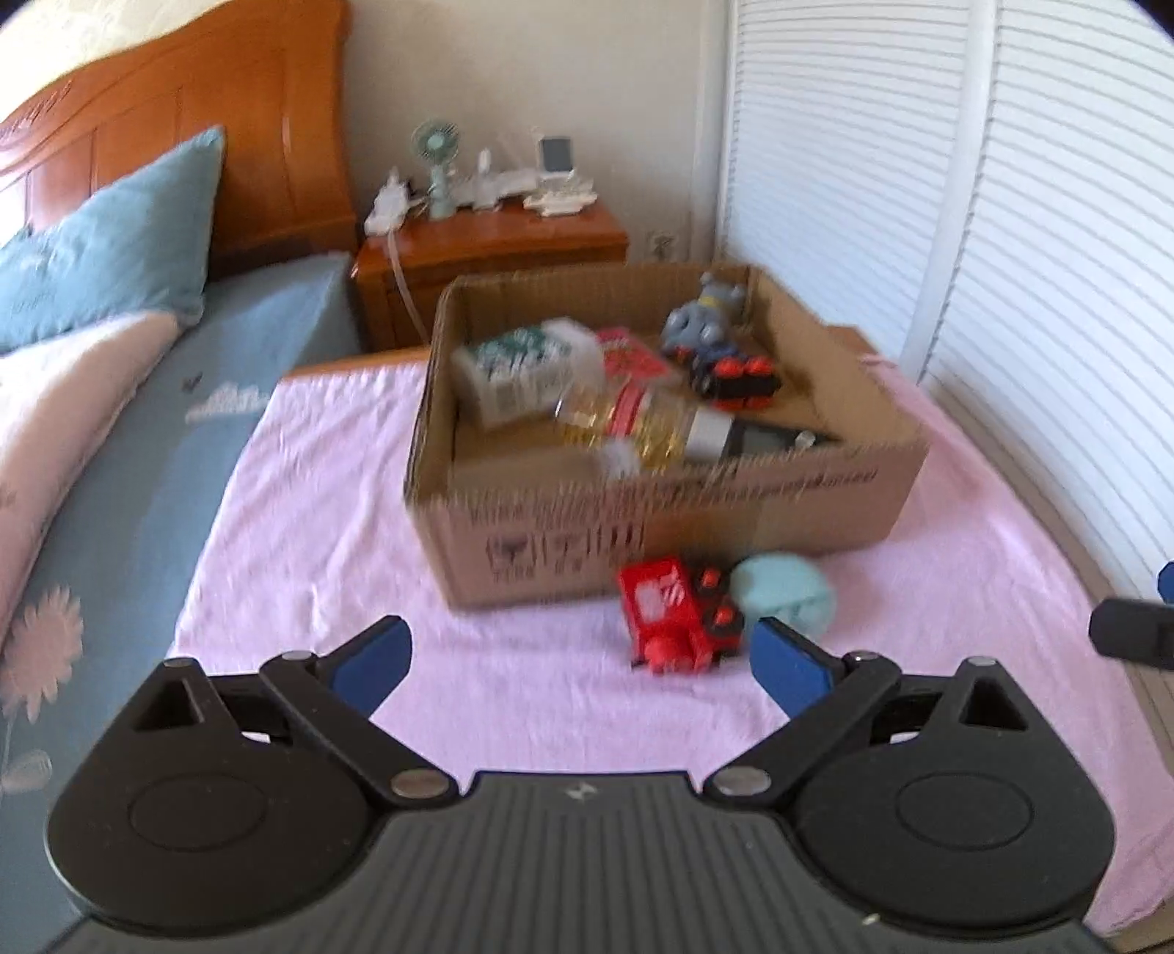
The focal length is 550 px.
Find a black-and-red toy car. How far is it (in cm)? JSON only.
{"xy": [682, 614], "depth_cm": 23.1}
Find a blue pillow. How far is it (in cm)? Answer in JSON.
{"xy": [156, 269], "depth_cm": 66.3}
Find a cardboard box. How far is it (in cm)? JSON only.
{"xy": [515, 514], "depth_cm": 22.0}
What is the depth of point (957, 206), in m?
0.47
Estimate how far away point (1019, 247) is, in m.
0.40
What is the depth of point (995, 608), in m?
0.25
